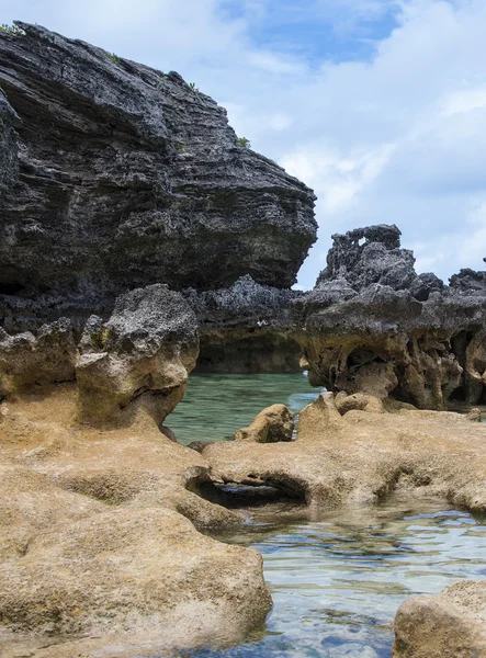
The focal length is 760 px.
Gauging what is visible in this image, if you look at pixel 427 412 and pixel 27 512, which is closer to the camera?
pixel 27 512

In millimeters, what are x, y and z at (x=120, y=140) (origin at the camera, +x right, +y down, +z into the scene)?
(-3643, -5578, 22422)

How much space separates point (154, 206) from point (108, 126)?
2692 millimetres

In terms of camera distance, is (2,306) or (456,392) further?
(2,306)

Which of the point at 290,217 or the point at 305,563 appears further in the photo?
the point at 290,217

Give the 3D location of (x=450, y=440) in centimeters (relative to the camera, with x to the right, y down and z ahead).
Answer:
(194, 104, 708)

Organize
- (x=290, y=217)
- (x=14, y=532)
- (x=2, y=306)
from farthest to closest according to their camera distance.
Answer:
1. (x=290, y=217)
2. (x=2, y=306)
3. (x=14, y=532)

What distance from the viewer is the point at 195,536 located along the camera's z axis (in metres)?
4.07

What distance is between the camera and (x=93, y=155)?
22391mm

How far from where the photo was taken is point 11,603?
334cm

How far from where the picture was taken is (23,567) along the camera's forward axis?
11.8ft

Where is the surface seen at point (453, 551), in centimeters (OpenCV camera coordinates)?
(132, 139, 474)

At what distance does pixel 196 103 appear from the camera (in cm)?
2488

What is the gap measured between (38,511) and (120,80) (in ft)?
62.3

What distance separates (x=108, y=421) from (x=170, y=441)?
0.61m

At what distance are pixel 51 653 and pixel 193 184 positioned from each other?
2141 cm

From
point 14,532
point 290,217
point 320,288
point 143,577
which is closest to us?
point 143,577

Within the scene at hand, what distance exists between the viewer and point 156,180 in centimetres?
2252

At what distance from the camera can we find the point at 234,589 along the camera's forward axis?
354cm

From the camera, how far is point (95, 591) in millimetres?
3426

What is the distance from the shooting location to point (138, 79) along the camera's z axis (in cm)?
2316

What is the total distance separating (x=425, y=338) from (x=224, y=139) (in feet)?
46.9

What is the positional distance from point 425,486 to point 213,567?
3373 millimetres
